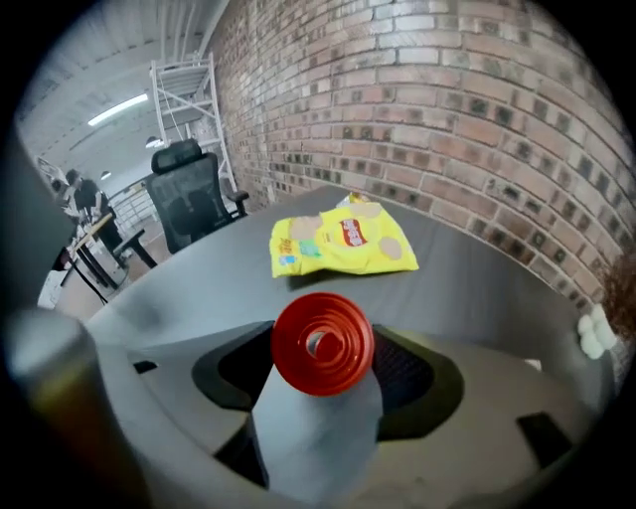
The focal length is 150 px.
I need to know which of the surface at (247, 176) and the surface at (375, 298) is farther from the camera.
The surface at (247, 176).
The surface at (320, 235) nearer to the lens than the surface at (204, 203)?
Yes.
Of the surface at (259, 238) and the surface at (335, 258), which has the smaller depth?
The surface at (335, 258).
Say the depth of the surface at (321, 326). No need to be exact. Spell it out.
Four inches.
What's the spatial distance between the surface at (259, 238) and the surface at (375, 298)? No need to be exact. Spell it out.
Eight inches.
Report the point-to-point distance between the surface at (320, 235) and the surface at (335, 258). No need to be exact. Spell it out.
Two inches.
